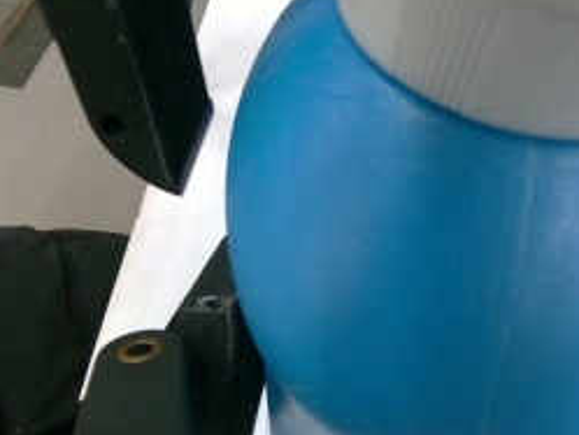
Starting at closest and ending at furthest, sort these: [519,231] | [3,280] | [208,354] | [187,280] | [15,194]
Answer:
[519,231] → [208,354] → [187,280] → [3,280] → [15,194]

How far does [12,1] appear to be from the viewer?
4.560 feet

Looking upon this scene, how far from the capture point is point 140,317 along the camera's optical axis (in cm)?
27.4

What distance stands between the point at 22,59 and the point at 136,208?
0.547 meters

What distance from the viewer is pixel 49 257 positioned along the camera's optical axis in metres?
0.398

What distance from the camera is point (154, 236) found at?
30.1 cm

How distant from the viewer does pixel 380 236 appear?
0.048m

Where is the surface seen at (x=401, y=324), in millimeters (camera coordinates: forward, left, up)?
(49, -11, -11)

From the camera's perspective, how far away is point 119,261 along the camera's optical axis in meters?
0.413

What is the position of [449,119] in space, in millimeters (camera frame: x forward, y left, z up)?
(45, -14, 9)

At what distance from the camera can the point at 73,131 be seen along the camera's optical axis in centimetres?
119.8

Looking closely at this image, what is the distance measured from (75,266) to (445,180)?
1.304 ft

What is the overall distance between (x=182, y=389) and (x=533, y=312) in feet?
0.142

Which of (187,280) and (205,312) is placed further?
(187,280)

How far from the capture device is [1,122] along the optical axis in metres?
1.210

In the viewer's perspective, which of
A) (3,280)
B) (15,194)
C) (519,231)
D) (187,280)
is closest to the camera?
(519,231)

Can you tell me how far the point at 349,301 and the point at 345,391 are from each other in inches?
0.41

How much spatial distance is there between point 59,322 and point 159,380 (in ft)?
1.153

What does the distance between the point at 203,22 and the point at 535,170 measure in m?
0.400

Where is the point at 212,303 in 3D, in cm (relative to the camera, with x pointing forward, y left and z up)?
(8.3, 1.2, -1.4)

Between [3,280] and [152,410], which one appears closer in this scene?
[152,410]

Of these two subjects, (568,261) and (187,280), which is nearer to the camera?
(568,261)

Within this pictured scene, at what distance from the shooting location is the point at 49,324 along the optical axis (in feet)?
1.245
